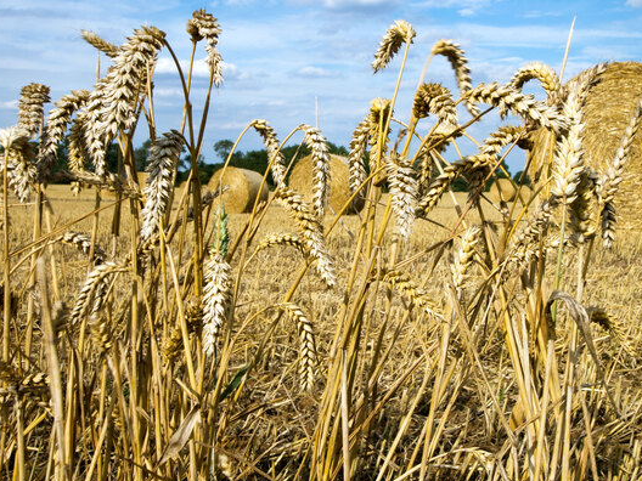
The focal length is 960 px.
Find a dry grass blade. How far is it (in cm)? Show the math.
Position in the image: (180, 436)
Endpoints: (159, 467), (200, 407)
Size in the image = √((200 - 159)² + (467 - 407)²) = 73 px
Real size ≈ 3.9 cm
Distance from the camera = focal length · real size / size in the image = 960 · 3.9 / 73 = 51.3 cm
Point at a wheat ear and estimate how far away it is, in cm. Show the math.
Position in the image: (618, 175)
Endpoints: (603, 244), (640, 98)
Size in the image = √((640 - 603)² + (244 - 98)²) = 151 px
Real size ≈ 9.7 cm
Distance from the camera = focal length · real size / size in the image = 960 · 9.7 / 151 = 61.7 cm
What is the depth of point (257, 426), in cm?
82.8
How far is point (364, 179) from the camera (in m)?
0.615
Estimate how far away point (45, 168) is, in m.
0.545
